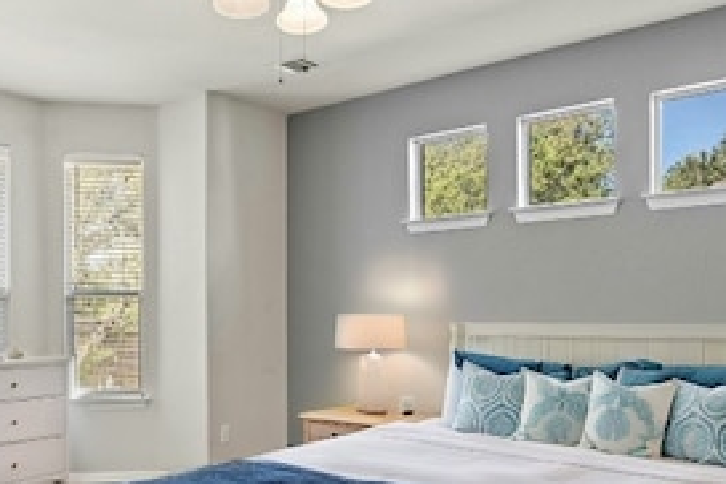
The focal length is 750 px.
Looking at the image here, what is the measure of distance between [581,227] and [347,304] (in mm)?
1744

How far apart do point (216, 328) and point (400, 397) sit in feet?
4.46

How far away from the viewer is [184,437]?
5113 mm

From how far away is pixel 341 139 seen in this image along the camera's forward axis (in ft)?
17.9

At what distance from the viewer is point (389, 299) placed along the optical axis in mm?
5066

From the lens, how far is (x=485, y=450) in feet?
10.6

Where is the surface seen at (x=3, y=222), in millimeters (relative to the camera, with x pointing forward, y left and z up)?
(5089, 2491, 120)

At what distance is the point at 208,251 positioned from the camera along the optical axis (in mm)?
5148

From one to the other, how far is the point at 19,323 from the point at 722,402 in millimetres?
4352

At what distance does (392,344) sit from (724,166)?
2.04 meters

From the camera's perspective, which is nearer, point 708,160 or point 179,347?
point 708,160

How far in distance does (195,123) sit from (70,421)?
2.30 m

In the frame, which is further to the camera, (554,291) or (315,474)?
(554,291)

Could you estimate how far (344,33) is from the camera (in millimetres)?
4193

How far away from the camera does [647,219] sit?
407 cm

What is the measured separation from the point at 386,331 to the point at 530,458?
5.65ft

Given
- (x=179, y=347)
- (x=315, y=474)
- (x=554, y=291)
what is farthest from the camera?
(x=179, y=347)

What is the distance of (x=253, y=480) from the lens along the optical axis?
8.75 feet

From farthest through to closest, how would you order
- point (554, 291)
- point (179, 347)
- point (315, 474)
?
point (179, 347), point (554, 291), point (315, 474)

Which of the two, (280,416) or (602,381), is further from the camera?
(280,416)

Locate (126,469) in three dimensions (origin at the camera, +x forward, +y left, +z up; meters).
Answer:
(5.18, 1.72, -1.66)

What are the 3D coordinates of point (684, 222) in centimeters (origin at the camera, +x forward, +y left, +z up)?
(396, -164, 8)

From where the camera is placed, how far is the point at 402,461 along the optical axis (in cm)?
301
